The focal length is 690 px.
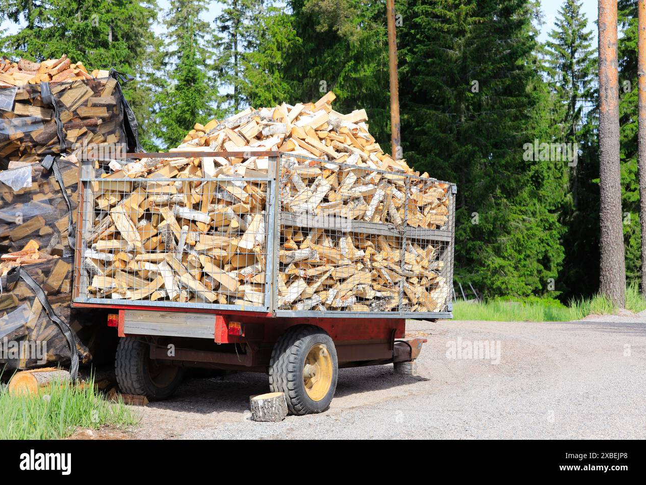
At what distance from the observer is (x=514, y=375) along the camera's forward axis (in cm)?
906

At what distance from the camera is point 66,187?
7.94 meters

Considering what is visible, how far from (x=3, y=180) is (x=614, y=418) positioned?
6.74 m

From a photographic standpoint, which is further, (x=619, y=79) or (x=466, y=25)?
(x=619, y=79)

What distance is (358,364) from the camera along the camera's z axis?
8.34 meters

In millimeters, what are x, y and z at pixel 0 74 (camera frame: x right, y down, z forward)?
(-3878, -2015, 8317)

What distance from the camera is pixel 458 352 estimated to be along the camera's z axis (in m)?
11.0

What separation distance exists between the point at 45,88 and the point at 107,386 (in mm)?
3507

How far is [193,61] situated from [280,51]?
5.37 meters

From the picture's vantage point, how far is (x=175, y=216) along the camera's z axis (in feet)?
21.7

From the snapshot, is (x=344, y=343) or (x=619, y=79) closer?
(x=344, y=343)

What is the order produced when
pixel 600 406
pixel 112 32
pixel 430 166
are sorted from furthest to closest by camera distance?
pixel 112 32
pixel 430 166
pixel 600 406

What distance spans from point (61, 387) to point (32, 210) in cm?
246

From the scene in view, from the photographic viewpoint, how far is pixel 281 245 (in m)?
6.41

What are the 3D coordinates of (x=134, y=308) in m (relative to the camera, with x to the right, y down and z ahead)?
(-1.82, 0.63, 6.69)

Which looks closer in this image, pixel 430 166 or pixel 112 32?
pixel 430 166

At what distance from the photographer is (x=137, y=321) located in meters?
6.59

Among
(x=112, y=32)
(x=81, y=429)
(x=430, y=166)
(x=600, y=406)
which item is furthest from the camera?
(x=112, y=32)

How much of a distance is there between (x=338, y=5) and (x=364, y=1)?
781cm

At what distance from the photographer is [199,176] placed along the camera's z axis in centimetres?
681

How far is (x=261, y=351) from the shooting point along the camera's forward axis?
22.5 feet

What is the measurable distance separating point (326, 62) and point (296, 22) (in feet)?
6.69

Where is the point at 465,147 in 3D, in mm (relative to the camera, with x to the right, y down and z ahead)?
(5133, -3394, 24807)
